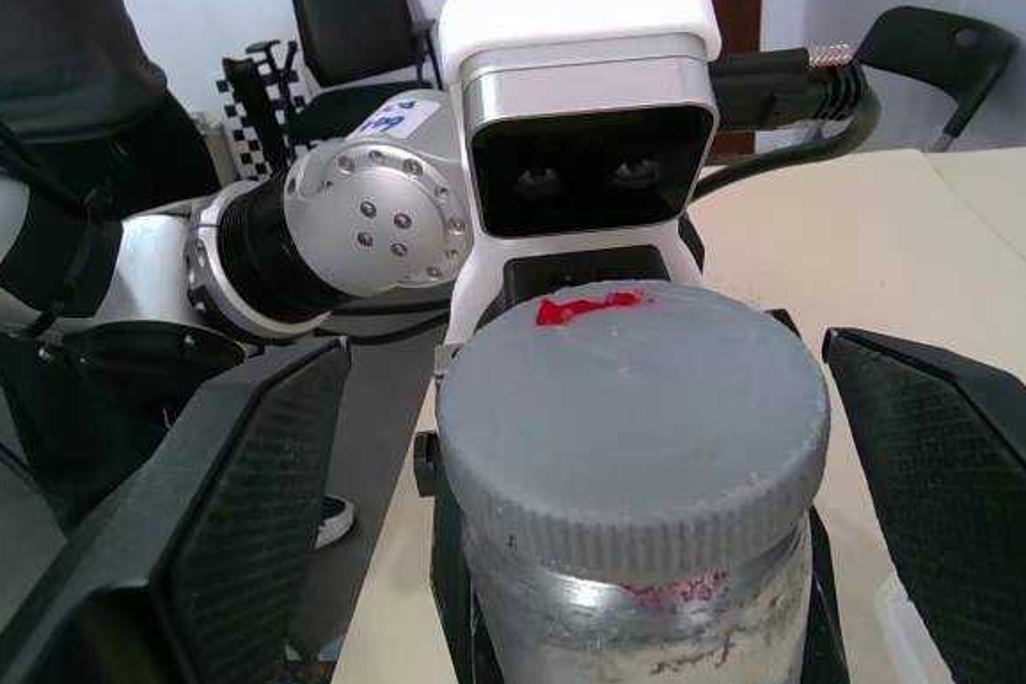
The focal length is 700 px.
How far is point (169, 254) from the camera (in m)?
0.272
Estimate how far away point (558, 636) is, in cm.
7.3
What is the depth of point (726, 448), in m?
0.070
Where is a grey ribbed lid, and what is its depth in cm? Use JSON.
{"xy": [627, 445], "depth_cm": 7.0}
